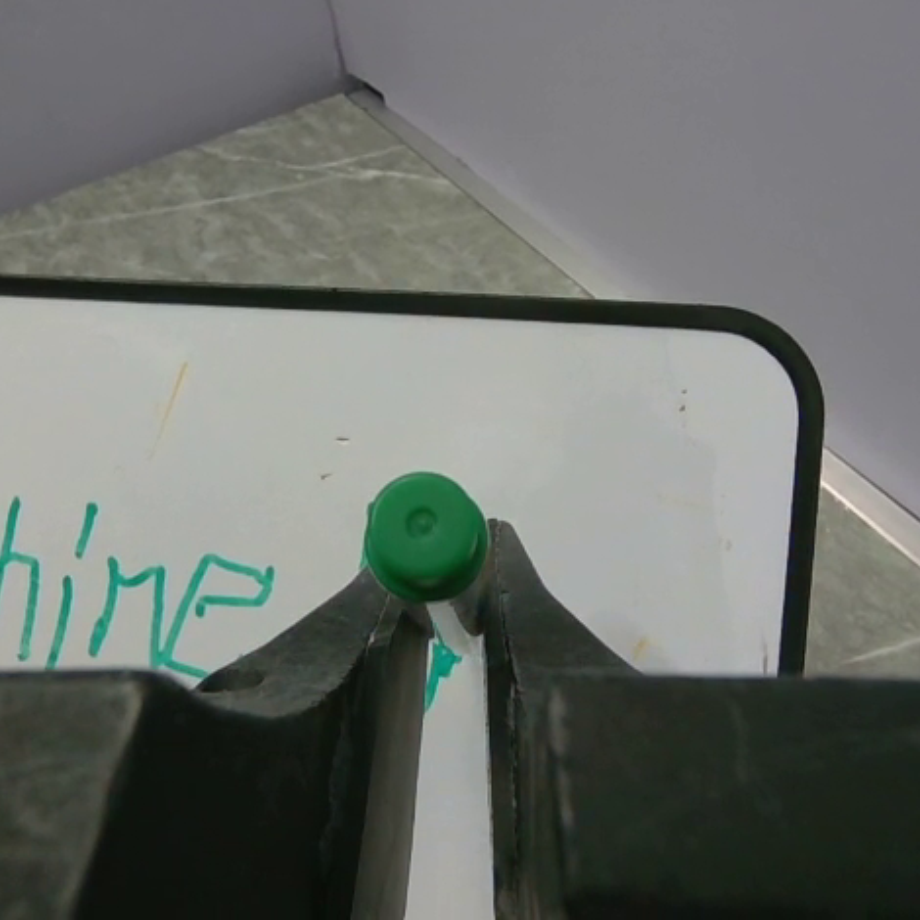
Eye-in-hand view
(1) How much jaw opening does the green cap require in mm? A rough figure will do. Number only.
Solution: 16
(2) Checking: how far is the green cap from my camera right now in mm? A rough figure will do. Number only.
Solution: 94
(3) I'd like to know the distance between the green cap near [427, 529] and the board near [106, 474]. Give it in mm. A rough figure will do. Number only.
Solution: 147
(4) So how far away from us is the board in this picture in mm? A rough figure will do. Number only.
Solution: 207
